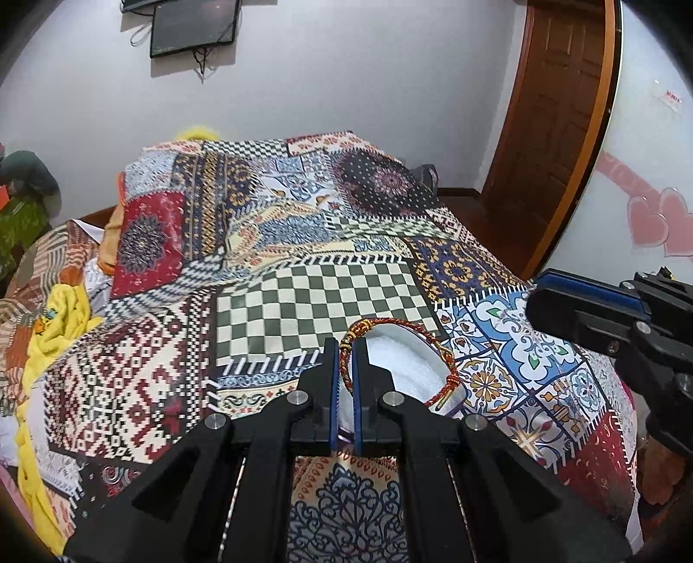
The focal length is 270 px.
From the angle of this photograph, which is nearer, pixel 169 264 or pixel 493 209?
pixel 169 264

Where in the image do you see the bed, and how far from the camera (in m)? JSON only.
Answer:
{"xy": [312, 295], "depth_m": 0.246}

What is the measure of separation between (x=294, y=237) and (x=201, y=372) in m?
0.23

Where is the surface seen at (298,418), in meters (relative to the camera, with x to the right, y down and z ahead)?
(-0.015, 0.043, 0.074)

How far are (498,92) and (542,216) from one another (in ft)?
3.31

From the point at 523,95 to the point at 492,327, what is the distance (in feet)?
6.78

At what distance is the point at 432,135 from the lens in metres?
1.55

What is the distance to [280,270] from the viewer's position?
0.26 meters

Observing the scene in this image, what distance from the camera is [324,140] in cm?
68.9

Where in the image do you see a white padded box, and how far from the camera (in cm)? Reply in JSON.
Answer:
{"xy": [403, 360], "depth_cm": 20.1}

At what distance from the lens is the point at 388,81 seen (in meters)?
1.19

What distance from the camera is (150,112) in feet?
2.66

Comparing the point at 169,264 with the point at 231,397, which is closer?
the point at 231,397

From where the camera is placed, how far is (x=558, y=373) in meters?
0.19

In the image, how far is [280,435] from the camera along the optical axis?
6.4 cm

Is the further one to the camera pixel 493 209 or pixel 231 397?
pixel 493 209

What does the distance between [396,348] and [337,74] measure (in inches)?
55.64

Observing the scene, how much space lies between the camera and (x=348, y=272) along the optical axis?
0.27 metres

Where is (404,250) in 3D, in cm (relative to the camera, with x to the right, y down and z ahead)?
(7.0, -3.5, 32.0)
